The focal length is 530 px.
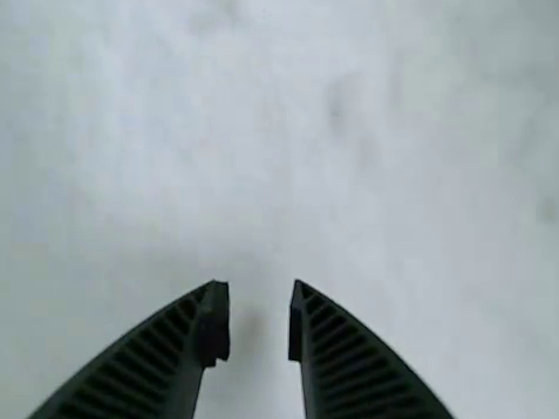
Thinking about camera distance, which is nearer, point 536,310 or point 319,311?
point 319,311

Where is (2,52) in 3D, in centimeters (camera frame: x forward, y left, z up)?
(16.4, 8.6, 4.9)

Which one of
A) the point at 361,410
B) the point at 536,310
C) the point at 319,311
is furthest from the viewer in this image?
the point at 536,310

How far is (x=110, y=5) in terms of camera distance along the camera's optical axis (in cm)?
16.2

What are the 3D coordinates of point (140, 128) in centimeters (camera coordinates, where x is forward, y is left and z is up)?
(15.9, 4.2, 2.5)

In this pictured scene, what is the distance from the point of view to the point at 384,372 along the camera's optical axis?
97mm

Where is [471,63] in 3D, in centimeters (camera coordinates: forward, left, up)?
(15.0, -5.3, 4.0)

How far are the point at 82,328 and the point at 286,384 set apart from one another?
63 millimetres

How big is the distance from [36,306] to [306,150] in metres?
0.094

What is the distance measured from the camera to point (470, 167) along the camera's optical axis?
149mm

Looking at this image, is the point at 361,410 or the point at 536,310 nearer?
the point at 361,410

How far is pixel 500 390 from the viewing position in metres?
0.144

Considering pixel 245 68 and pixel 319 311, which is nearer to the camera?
pixel 319 311

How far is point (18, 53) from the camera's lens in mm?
163

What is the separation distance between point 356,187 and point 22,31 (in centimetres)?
11.4

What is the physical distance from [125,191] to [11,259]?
0.042m

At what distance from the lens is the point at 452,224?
0.148m

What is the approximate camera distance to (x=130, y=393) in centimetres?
9.1

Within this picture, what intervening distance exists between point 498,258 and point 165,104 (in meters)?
0.104

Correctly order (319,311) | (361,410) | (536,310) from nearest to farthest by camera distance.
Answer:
(361,410)
(319,311)
(536,310)

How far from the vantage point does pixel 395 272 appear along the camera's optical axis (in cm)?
14.9

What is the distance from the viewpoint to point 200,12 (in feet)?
0.522

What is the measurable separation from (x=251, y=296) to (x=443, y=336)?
0.177 ft
